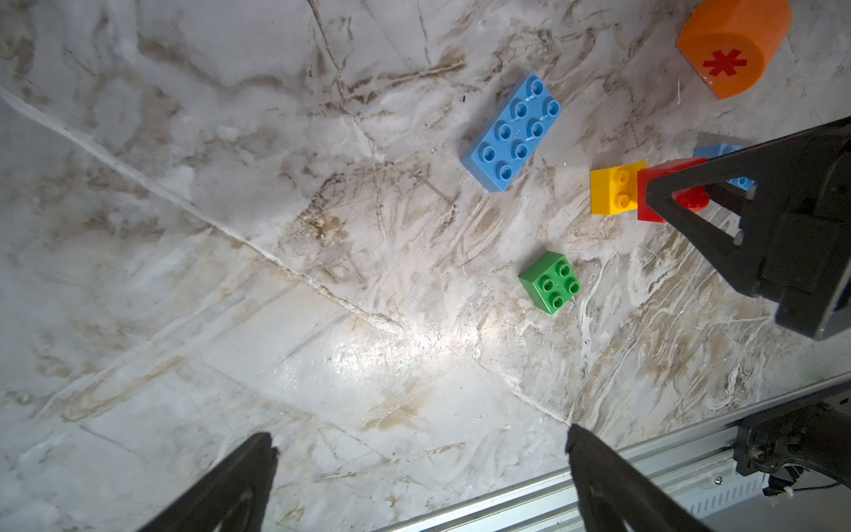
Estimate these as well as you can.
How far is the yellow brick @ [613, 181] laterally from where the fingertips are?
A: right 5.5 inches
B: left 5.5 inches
A
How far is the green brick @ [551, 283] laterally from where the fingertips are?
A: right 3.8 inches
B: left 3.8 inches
A
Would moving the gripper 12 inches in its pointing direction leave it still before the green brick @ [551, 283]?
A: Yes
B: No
B
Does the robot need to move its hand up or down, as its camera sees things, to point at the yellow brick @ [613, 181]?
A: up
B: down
A
